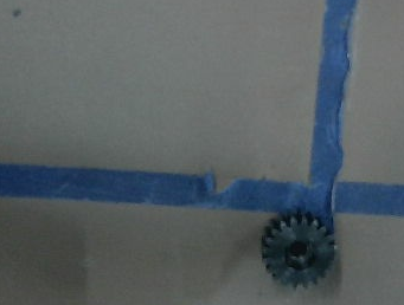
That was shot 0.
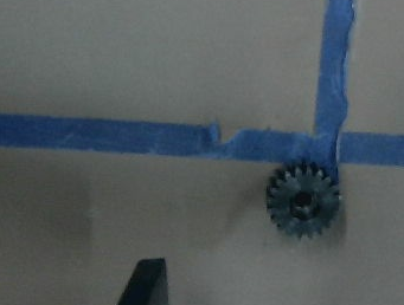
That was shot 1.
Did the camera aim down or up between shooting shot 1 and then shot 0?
up
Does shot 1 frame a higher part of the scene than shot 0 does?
no
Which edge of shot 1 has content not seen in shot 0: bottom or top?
bottom
